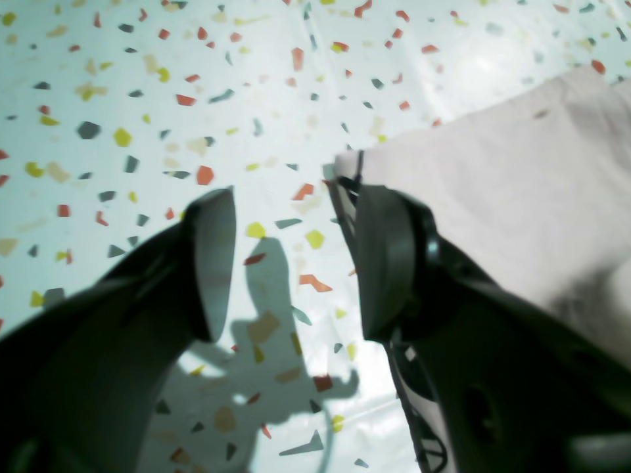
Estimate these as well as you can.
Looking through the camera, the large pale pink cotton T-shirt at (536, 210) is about 23.4 centimetres away.
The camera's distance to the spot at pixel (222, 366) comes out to 19.5 centimetres.
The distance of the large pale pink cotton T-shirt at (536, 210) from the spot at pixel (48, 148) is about 31.8 centimetres.
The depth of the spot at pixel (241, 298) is 20.7 centimetres.
